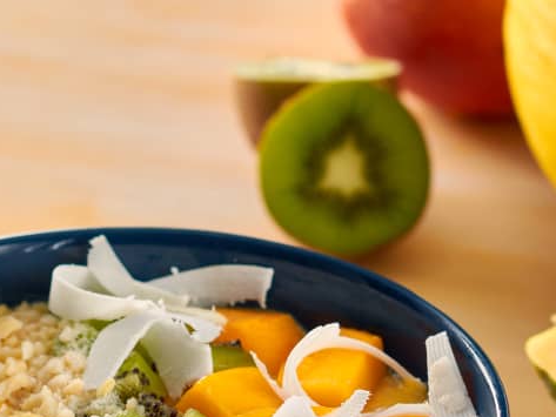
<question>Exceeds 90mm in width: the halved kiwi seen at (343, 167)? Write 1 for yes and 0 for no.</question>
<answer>0</answer>
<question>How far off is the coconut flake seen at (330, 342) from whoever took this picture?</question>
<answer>462mm</answer>
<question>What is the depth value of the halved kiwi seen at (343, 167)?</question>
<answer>637mm</answer>
